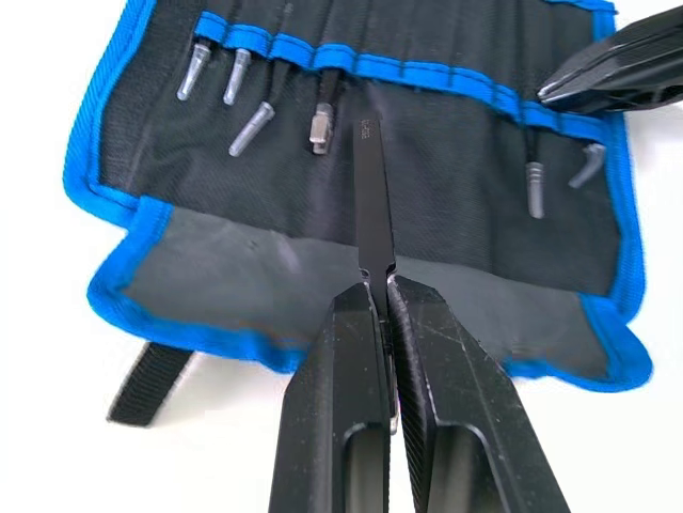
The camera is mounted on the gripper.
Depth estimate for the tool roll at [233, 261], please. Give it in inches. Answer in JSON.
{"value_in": 5}

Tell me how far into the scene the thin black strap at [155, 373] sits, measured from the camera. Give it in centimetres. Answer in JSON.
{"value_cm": 12}

